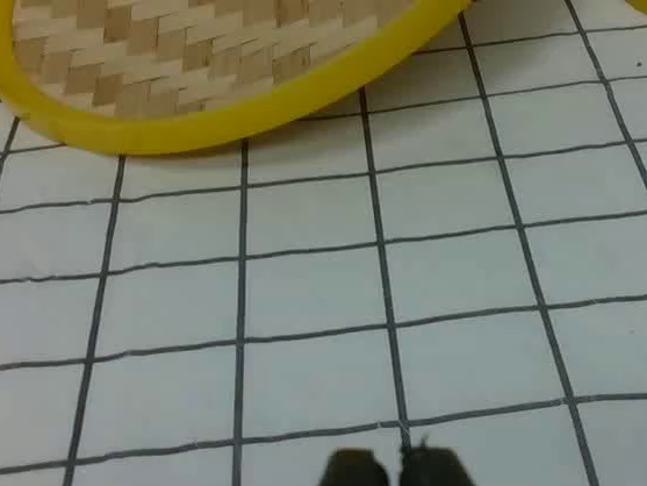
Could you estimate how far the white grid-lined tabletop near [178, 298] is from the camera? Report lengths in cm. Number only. 33.7
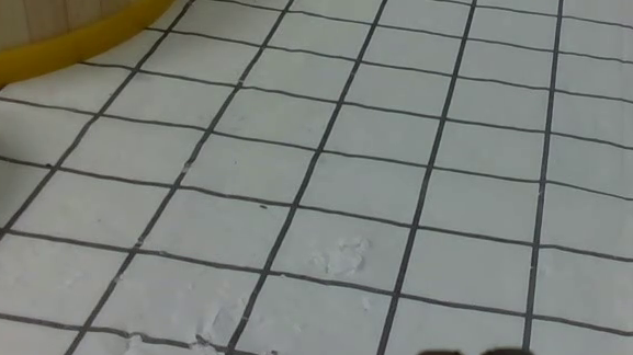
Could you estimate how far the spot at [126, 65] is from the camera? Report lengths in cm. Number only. 47.7
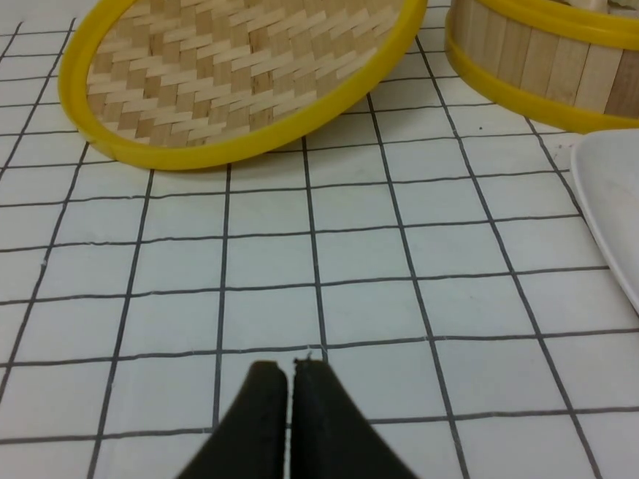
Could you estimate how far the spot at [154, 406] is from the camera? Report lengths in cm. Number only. 26.7
